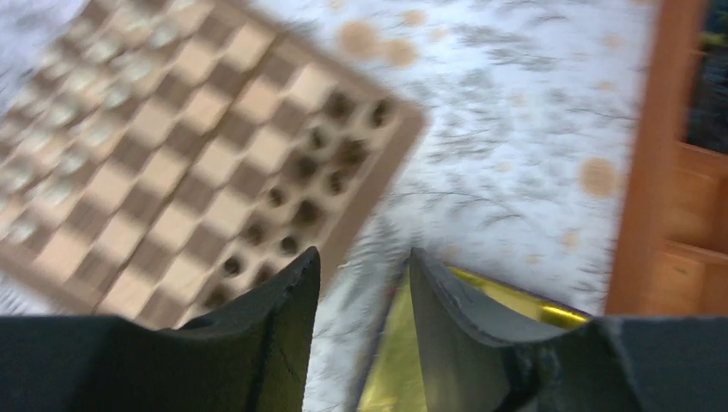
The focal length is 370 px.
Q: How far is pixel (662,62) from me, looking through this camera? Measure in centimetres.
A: About 34.3cm.
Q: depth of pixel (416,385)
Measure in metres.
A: About 0.322m.
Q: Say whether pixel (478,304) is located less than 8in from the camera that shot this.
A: Yes.
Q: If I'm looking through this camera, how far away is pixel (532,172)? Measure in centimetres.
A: About 34.8cm.
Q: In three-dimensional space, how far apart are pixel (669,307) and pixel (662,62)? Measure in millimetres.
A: About 231mm.
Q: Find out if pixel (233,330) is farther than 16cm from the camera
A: No.
